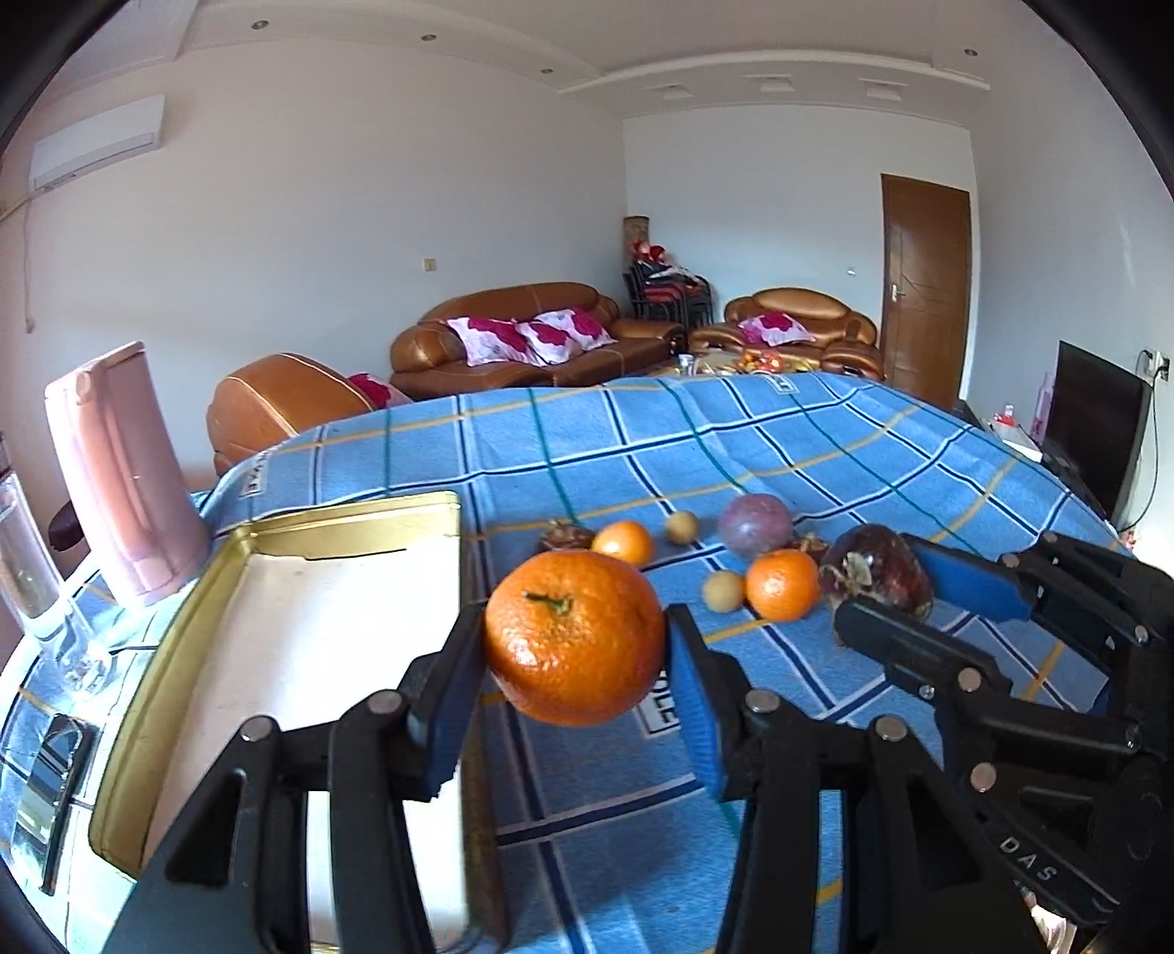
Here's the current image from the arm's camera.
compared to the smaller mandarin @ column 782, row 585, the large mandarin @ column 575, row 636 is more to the left in this shot.
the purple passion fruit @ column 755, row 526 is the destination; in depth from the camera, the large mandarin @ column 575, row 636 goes farther
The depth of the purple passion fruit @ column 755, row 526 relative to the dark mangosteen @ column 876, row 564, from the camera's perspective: farther.
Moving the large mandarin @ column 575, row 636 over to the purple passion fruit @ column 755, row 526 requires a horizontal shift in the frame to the right.
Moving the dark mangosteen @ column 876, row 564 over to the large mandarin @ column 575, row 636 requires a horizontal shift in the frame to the left.
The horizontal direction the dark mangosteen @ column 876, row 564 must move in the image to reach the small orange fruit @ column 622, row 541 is left.
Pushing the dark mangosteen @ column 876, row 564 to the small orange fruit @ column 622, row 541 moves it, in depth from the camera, farther
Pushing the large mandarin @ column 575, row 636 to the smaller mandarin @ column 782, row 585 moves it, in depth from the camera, farther
